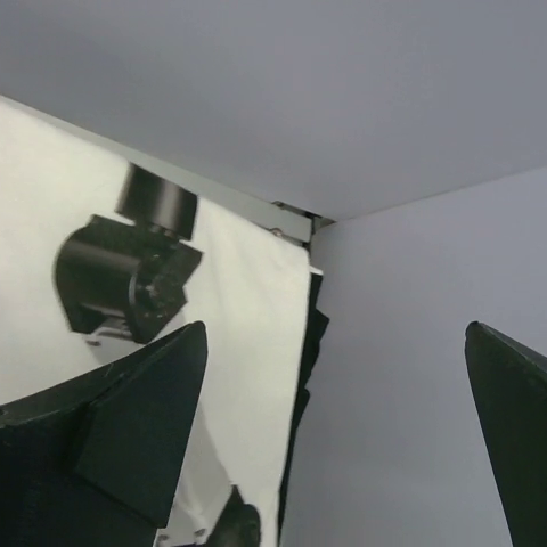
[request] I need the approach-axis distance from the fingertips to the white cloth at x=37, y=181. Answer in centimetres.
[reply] around 6.6 cm
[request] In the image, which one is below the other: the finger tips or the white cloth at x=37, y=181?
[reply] the finger tips
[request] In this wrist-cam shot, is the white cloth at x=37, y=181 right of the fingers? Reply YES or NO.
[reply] NO
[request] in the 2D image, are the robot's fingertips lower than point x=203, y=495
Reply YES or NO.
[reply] NO
